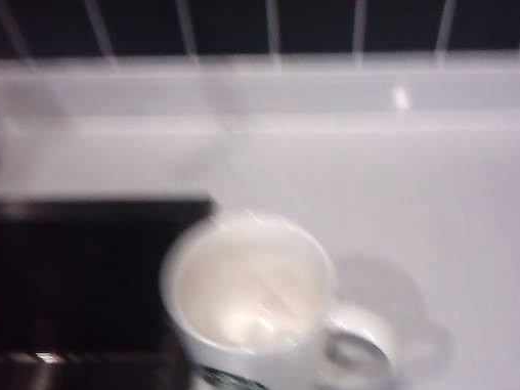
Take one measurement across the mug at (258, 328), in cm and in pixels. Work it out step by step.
True size ≈ 9.3 cm
Opposite edges: (202, 378), (333, 265)
Size in pixels = √((333 - 202)² + (378 - 265)²) = 173 px
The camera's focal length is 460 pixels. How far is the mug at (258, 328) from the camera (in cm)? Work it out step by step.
Distance from the camera = focal length · true size / size in pixels = 460 · 9.3 / 173 = 24.7 cm
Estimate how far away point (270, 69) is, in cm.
44.2
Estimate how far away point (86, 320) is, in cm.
48.3
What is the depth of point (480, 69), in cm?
43.7
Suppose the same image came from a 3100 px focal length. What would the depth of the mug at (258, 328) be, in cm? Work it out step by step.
Distance from the camera = focal length · true size / size in pixels = 3100 · 9.3 / 173 = 166.6 cm
